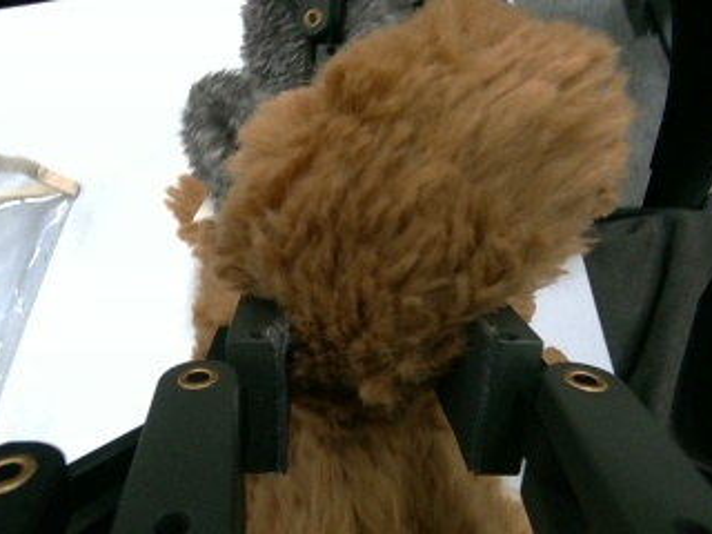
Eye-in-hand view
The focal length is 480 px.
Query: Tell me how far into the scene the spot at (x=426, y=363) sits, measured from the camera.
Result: 8.8 cm
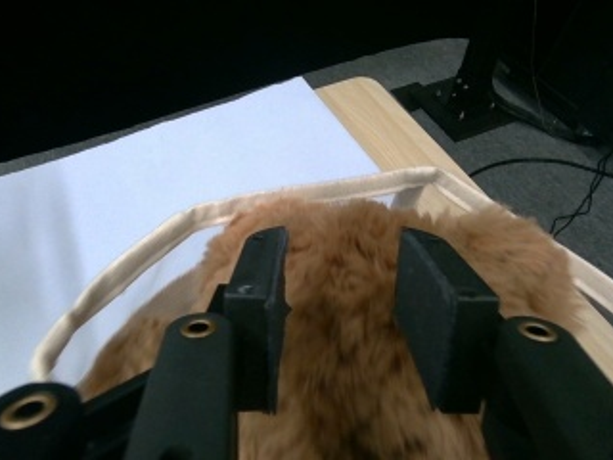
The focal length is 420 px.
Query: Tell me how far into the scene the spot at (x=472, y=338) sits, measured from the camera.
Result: 7.2 cm
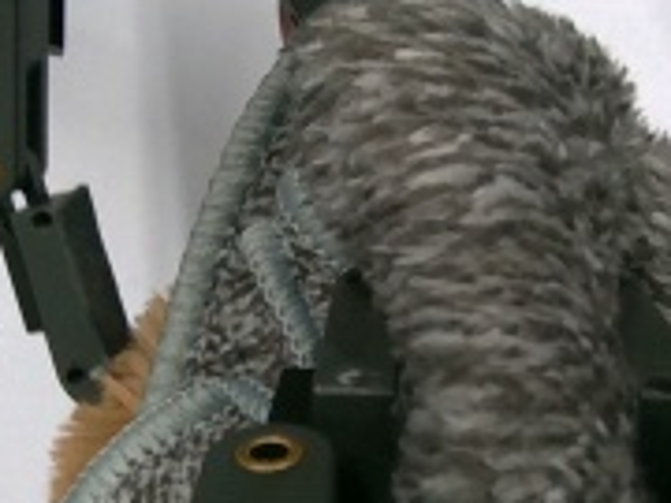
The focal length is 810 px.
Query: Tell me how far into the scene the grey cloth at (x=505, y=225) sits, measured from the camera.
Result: 7.9 cm
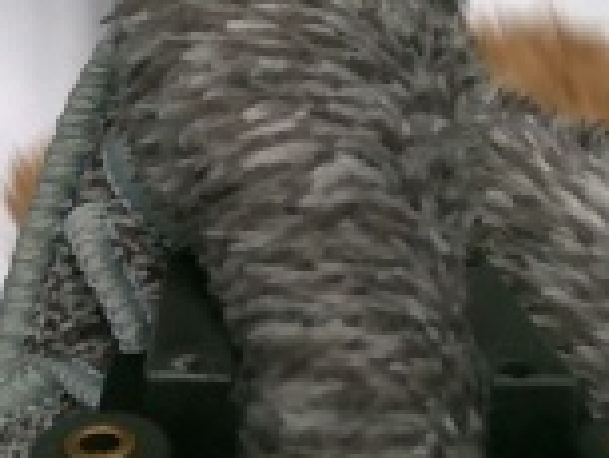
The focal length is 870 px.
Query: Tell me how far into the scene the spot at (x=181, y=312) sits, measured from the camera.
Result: 8.2 cm
